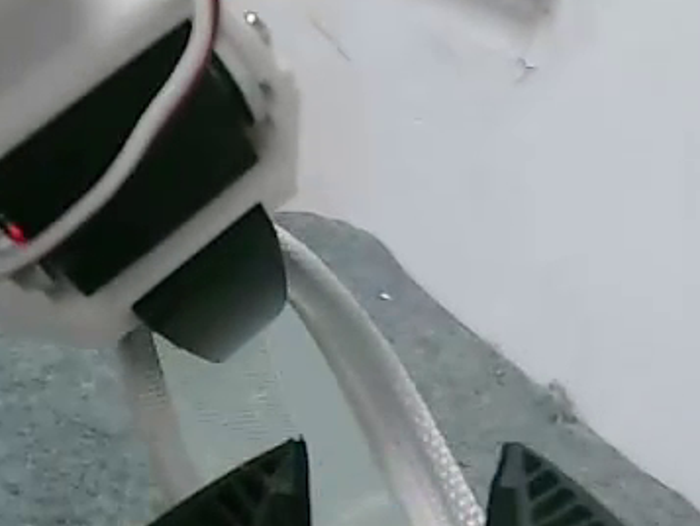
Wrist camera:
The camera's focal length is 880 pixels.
Depth check: which is nearer the camera, the surface at (557,63) or the surface at (661,350)?
The surface at (661,350)
How far from the camera would you say the surface at (348,234) is in cm?
Around 70.1 cm
How distant is the surface at (624,301) from the surface at (557,63) in cm?
Around 17.0 cm
Find the depth of the surface at (557,417). [cm]
Around 53.2 cm
Give me the range from the camera to the surface at (624,301). [cm]
Around 53.8 cm
Can you estimate how far the surface at (557,417) is from the surface at (685,340) in cm?
Around 8.8 cm
What's the distance to the surface at (453,358) from the camera position in cm?
Around 55.5 cm
